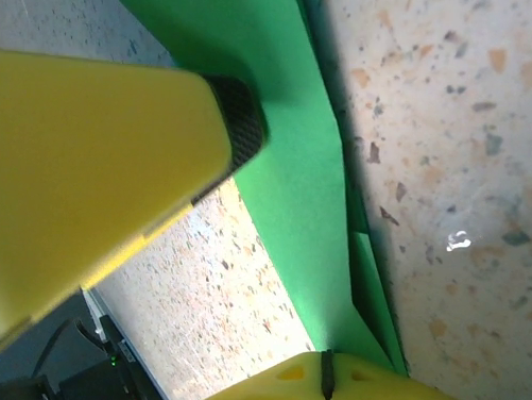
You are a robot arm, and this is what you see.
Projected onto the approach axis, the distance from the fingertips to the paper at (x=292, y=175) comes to 0.007 meters.
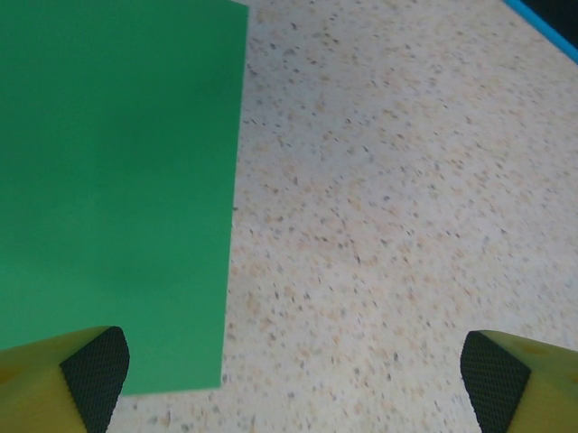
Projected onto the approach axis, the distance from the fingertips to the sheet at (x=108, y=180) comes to 0.072 meters.
